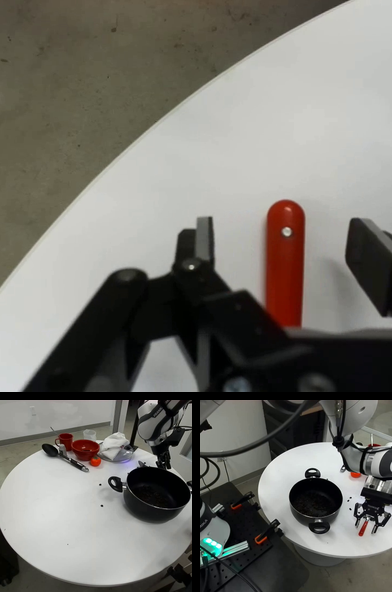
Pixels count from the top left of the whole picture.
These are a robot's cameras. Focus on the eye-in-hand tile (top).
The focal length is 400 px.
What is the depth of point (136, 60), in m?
1.07
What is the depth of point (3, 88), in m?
1.09
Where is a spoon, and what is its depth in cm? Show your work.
Pixel: (285, 266)
Endpoints: (265, 263), (304, 263)
Span in pixels = 304 - 265 = 39 px
Actual span ≈ 1.8 cm
Depth = focal length * actual span / span in pixels = 400 * 1.8 / 39 = 18.5 cm
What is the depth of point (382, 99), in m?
0.21
